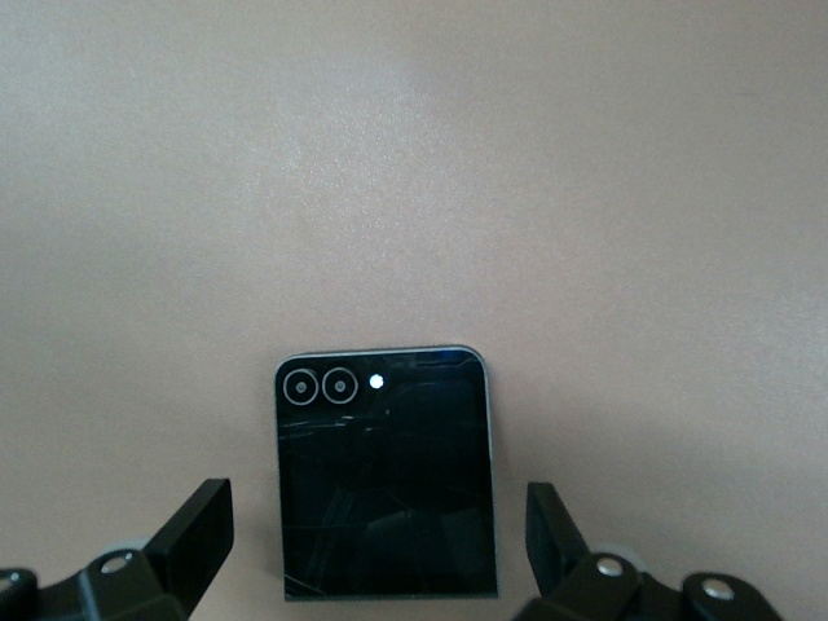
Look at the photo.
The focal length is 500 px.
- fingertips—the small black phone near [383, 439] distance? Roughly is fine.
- 2 centimeters.
